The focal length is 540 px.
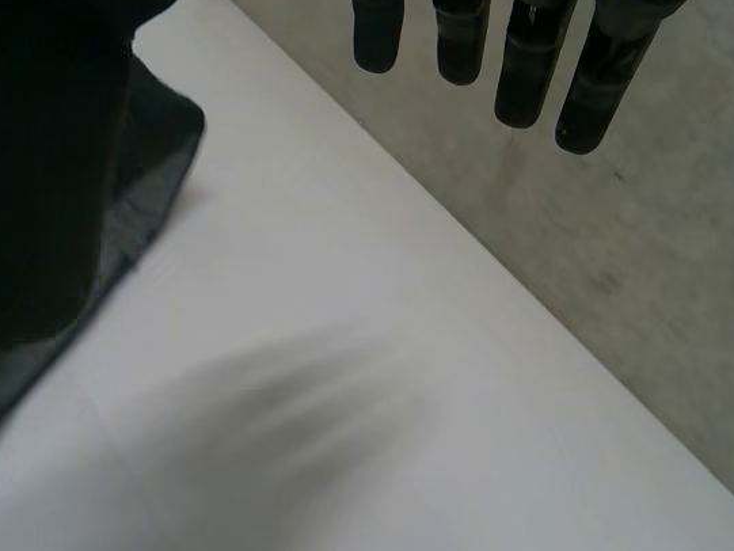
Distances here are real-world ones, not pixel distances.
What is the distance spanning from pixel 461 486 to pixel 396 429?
5.2 cm

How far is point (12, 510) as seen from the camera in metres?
0.191

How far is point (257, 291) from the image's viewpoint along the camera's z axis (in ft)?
1.172

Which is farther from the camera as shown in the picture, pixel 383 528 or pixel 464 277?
pixel 464 277

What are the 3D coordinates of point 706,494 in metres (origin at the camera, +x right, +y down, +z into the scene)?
(0.338, 0.219, 0.537)

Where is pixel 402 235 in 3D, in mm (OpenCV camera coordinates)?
(37, -42, 561)

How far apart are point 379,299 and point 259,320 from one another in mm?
126

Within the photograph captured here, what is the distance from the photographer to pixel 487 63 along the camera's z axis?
0.662 metres

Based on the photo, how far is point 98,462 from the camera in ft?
0.722

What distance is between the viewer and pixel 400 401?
0.357 m

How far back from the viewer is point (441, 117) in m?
0.707

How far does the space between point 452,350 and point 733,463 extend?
37.4 centimetres

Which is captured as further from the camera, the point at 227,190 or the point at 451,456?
the point at 227,190

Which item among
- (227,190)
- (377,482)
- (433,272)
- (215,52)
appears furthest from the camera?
(215,52)

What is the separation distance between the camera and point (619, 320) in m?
0.619

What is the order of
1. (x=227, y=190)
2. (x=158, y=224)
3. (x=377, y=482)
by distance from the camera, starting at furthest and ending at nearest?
(x=227, y=190)
(x=158, y=224)
(x=377, y=482)

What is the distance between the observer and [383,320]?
0.414 m

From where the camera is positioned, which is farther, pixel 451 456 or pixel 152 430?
pixel 451 456

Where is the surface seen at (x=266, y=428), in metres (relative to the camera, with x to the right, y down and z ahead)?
(-0.053, 0.080, 0.280)

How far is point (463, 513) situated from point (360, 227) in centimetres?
28.3

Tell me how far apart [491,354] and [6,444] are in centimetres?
37.4

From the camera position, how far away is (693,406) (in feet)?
1.933

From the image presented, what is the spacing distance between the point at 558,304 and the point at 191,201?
456 millimetres
